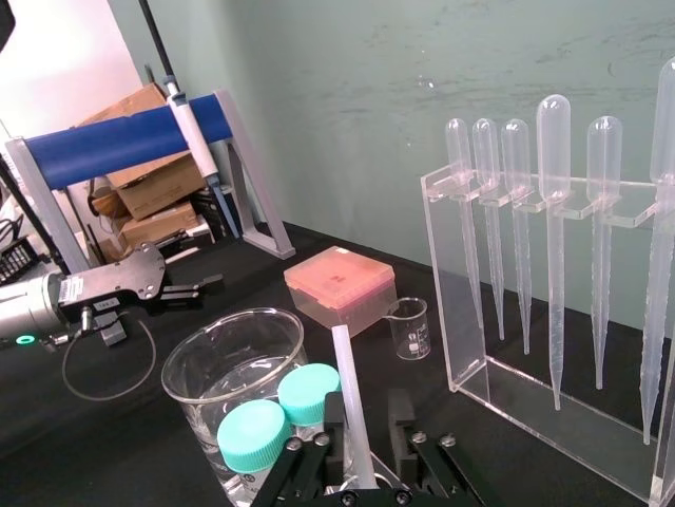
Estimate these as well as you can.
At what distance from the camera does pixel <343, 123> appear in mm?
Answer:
1015mm
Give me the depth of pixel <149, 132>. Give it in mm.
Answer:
579mm
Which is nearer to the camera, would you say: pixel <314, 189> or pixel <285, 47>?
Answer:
pixel <285, 47>
